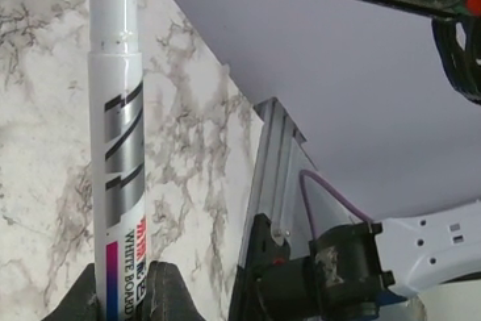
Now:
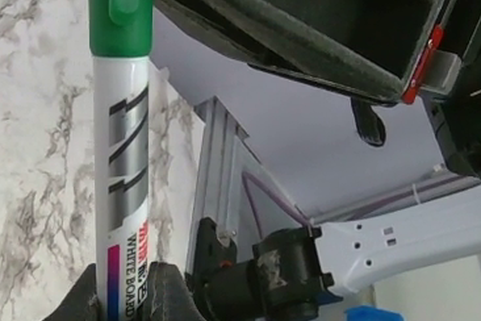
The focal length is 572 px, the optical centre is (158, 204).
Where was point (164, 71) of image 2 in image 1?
[226, 67]
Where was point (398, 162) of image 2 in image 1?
[466, 175]
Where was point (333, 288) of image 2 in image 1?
[394, 288]
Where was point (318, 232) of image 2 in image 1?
[379, 228]
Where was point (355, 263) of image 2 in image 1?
[418, 261]
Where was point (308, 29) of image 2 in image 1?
moved
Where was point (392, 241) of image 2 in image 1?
[459, 238]
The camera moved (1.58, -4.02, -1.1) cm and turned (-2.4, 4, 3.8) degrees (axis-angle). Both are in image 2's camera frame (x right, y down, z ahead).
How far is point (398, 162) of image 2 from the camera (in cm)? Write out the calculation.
In image 1: (466, 175)
Lens distortion: small
Corrected for the turn = (466, 175) rotated by (2.4, -4, -3.8) degrees = (414, 134)
Parallax in y = 134 - 162 = -28 px
Pixels from centre = 134 - 204 = -70 px
Depth = (focal length × move down - pixels from centre × move ahead) / parallax = (572 × (-4.02) - (-70) × (-1.1)) / (-28) = (-2299.44 - 77) / (-28) = -2376.44 / (-28) = 84.9 cm
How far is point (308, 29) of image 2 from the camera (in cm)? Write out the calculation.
In image 1: it moved, so can't triangulate
Depth by eye ≈ 11.5 cm
